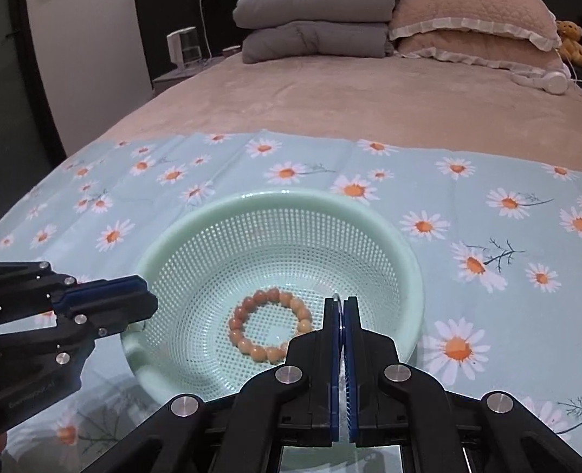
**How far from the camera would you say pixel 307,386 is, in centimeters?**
7.9 cm

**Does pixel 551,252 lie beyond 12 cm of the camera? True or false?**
True

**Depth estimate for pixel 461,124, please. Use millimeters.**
539 mm

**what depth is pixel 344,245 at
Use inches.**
11.2 in

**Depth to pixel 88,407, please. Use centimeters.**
23.1 cm

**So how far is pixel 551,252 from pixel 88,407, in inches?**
19.2 in

